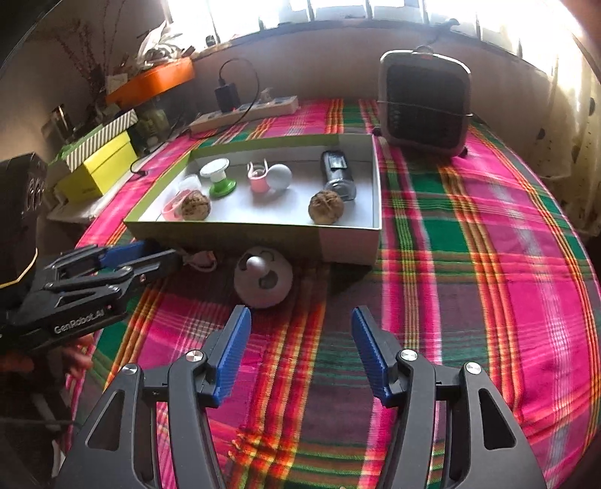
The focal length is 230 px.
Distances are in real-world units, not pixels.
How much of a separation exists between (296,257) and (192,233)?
0.086 m

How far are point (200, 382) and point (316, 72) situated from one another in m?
0.620

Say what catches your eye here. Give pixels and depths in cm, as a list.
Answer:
- plaid-covered table (469, 233): 15.7 cm
- round grey ball-shaped gadget (263, 278): 14.0 cm

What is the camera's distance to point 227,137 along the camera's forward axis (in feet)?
1.240

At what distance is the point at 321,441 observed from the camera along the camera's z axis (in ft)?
0.295

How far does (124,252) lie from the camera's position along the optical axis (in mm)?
157

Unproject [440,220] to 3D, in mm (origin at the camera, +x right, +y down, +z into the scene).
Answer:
(122, -27, 171)

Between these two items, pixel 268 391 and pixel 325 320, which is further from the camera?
pixel 325 320

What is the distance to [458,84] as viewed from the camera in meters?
0.154

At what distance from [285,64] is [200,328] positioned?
1.983 ft

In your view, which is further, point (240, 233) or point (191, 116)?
point (191, 116)

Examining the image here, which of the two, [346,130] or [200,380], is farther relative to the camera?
[346,130]

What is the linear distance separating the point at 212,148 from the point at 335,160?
167 mm

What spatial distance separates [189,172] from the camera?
10.95 inches

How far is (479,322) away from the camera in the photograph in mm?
112

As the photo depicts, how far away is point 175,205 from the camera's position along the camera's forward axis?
215mm

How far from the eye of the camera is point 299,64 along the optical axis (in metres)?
0.434

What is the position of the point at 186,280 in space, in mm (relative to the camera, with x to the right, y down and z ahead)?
(-92, 23, 173)
